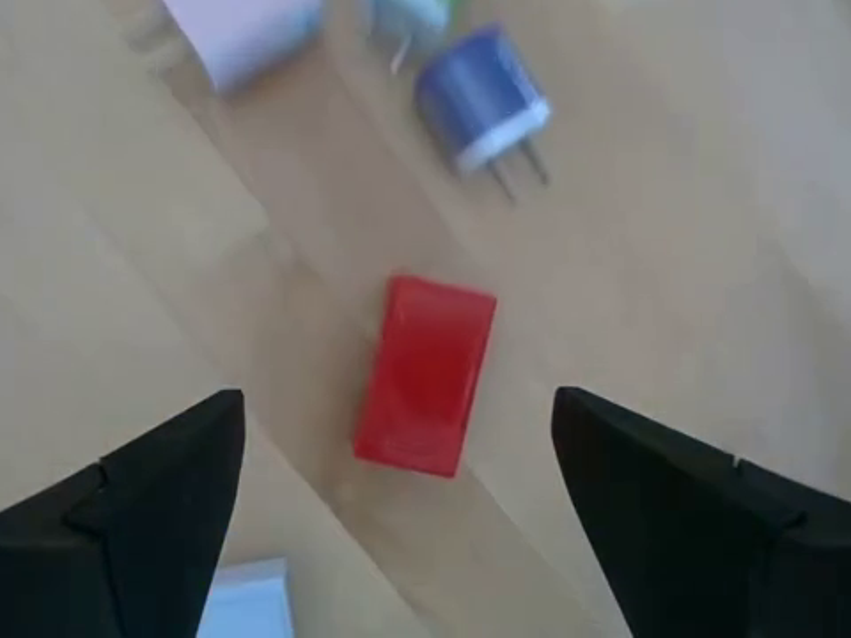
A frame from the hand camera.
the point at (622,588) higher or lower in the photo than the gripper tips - lower
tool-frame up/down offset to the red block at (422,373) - down 2.8 cm
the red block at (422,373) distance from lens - 18.8 cm
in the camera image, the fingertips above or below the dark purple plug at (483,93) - below
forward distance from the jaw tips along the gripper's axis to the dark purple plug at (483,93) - 9.0 cm
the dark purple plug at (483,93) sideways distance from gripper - right 2.9 cm
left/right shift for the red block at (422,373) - right 1.2 cm
